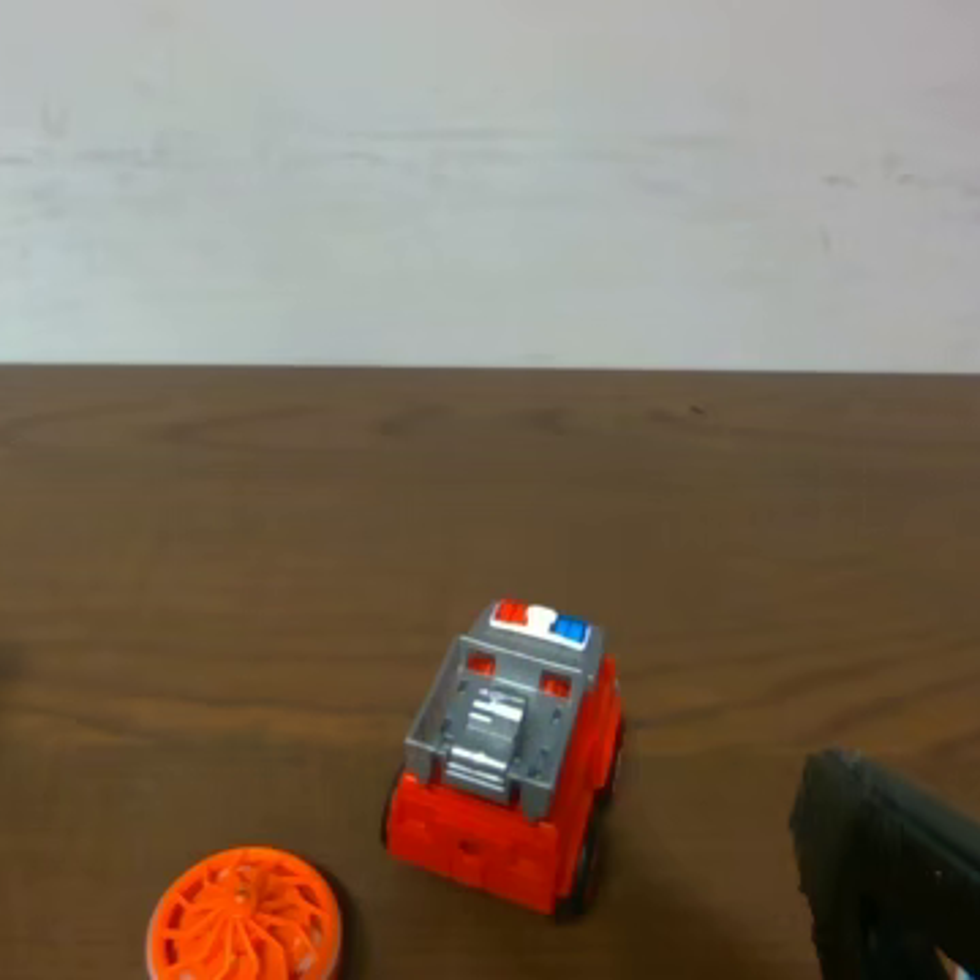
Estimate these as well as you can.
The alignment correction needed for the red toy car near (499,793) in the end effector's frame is 3.2 cm to the right and 9.6 cm down.
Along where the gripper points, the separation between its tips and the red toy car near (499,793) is 10.3 cm.
